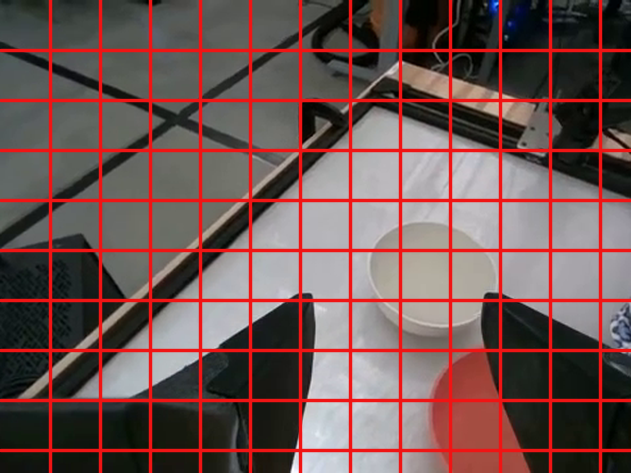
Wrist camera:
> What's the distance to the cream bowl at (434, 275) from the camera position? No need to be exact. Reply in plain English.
Along the camera's viewing axis, the cream bowl at (434, 275) is 0.5 metres out.
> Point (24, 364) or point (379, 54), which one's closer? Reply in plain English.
Checking point (379, 54) against point (24, 364), the one with less depth is point (24, 364).
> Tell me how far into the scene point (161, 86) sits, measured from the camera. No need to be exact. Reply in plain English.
Point (161, 86) has a depth from the camera of 2.6 metres.
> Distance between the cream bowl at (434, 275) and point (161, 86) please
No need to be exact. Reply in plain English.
The cream bowl at (434, 275) and point (161, 86) are 2.5 metres apart.
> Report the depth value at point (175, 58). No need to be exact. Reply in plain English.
Looking through the camera, point (175, 58) is about 2.8 metres away.
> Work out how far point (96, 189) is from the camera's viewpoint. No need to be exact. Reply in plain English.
Relative to the camera, point (96, 189) sits at a depth of 2.0 metres.
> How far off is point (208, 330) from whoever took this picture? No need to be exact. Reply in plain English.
The distance from the camera to point (208, 330) is 0.5 metres.
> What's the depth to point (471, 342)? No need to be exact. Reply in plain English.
In camera coordinates, point (471, 342) has a depth of 0.5 metres.
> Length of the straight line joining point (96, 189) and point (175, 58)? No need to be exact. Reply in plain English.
Between point (96, 189) and point (175, 58), the distance is 1.3 metres.
